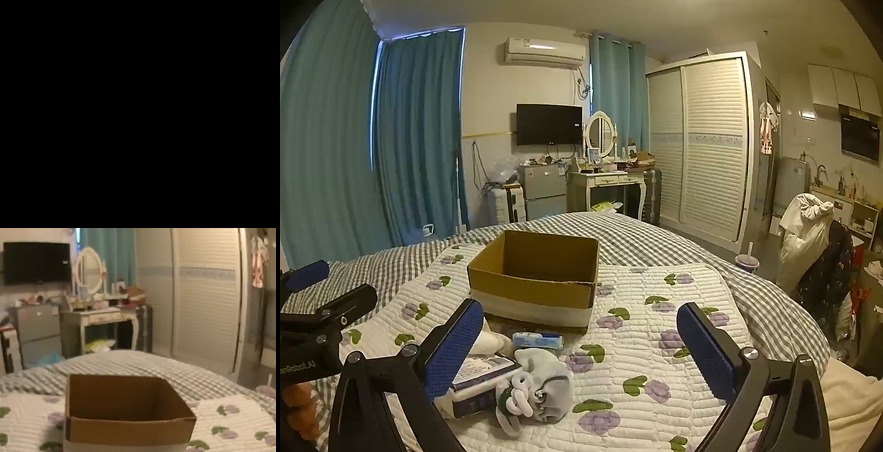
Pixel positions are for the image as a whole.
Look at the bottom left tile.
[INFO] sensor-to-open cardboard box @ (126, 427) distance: 0.34 m
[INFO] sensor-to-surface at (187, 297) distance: 2.67 m
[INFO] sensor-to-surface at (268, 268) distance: 3.00 m
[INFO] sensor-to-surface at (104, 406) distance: 0.51 m
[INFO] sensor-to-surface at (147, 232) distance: 2.88 m
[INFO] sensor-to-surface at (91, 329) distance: 2.50 m
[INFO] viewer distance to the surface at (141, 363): 0.87 m
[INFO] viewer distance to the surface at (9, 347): 1.68 m
